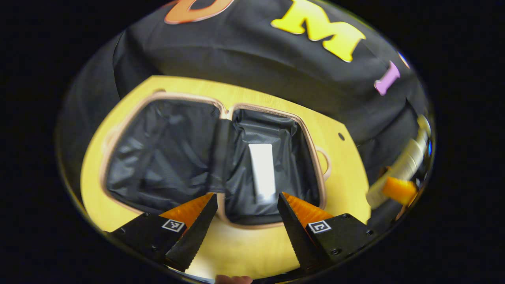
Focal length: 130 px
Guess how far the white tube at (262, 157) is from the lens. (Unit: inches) 11.5 inches
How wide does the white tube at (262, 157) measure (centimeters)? 4.7 centimeters
